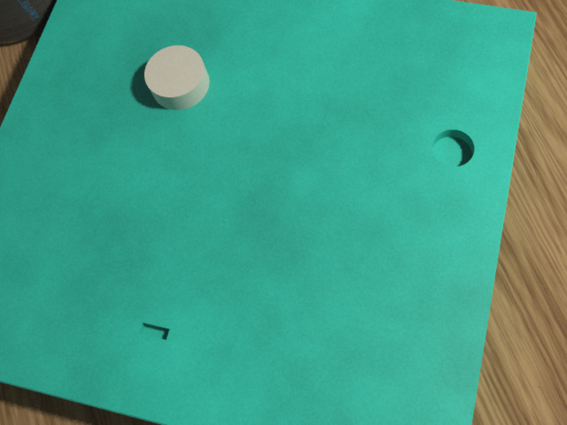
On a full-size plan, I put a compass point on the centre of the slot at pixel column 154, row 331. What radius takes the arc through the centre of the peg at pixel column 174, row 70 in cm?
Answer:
10.8
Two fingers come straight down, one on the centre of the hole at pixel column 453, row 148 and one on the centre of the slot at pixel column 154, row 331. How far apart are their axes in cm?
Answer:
13.7
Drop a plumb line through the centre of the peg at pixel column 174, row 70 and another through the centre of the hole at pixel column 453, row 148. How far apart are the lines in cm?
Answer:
12.0
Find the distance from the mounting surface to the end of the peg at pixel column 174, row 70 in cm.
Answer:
1.0
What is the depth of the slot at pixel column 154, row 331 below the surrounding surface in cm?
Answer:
0.4
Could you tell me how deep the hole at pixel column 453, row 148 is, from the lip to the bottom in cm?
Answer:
0.6
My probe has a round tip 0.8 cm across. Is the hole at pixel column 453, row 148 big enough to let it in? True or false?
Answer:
true
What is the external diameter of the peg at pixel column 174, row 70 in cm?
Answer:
2.5
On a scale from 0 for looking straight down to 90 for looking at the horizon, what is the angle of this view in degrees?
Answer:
22
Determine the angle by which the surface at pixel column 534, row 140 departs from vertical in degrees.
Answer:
90
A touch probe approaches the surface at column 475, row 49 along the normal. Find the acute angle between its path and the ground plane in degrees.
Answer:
90
